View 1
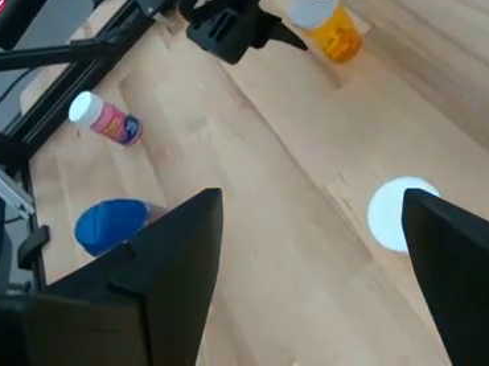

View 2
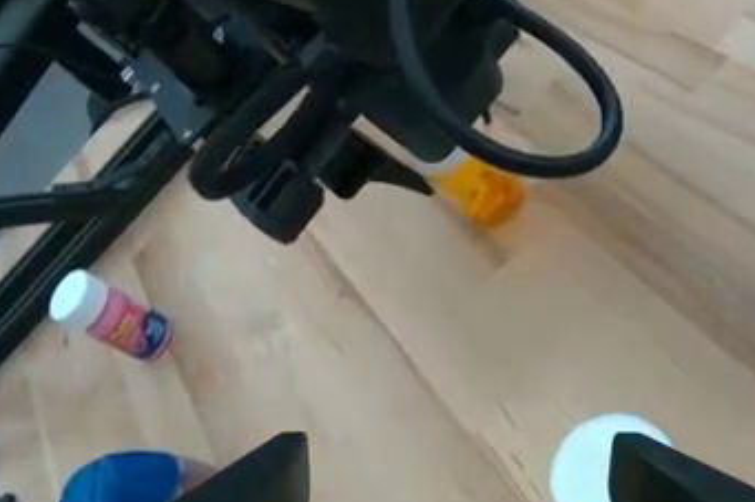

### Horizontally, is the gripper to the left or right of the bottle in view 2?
right

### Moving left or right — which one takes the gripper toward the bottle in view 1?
right

